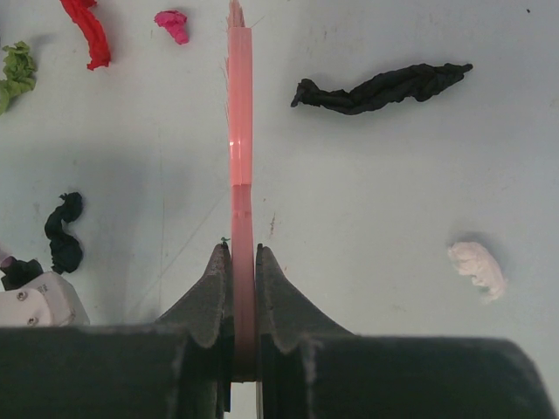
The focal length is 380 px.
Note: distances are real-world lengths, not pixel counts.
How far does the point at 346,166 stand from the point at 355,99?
5.7 centimetres

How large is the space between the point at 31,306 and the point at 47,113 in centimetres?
30.3

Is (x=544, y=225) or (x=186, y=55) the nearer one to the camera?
(x=544, y=225)

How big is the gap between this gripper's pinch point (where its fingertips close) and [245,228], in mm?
17

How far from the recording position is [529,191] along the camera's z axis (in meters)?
0.299

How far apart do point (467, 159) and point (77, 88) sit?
0.409m

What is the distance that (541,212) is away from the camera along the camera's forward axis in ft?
0.969

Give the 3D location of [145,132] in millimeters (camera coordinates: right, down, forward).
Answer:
(-142, -82, 387)

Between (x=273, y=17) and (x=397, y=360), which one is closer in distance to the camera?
(x=397, y=360)

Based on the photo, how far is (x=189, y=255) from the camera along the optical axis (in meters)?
0.359

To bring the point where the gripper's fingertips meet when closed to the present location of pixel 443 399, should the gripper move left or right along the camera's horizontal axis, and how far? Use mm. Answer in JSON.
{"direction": "right", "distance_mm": 27}

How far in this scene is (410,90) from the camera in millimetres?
318

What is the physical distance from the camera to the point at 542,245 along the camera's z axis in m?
0.293

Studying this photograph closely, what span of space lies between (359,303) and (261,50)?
252 mm

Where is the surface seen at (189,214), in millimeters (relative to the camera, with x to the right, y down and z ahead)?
(-89, 5, 364)

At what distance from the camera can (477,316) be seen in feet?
0.976

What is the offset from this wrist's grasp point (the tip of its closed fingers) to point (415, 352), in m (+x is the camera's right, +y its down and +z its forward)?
(0.026, -0.004, -0.114)

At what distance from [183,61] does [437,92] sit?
24.5 centimetres

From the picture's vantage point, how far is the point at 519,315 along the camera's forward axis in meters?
0.291

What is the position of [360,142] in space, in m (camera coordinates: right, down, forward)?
(0.069, -0.058, 0.333)

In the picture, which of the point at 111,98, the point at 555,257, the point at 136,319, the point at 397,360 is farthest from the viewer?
the point at 111,98

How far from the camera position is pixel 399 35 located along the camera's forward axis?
33.5cm

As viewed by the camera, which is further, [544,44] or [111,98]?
[111,98]

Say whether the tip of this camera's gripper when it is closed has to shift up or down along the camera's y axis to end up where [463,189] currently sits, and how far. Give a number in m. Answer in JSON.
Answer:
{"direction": "up", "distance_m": 0.033}

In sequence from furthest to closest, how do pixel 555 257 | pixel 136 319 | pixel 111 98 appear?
pixel 111 98 > pixel 136 319 > pixel 555 257

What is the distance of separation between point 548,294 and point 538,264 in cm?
2.2

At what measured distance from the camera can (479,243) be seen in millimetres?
304
